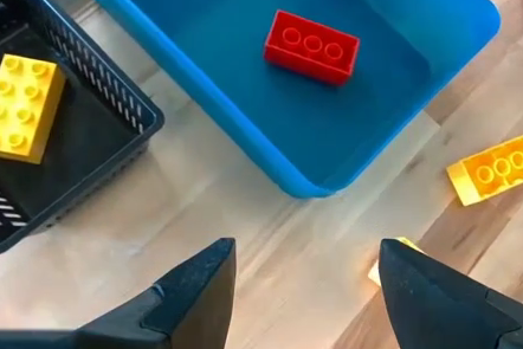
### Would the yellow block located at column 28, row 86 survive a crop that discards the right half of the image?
yes

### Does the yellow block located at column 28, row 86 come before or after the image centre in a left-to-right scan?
before

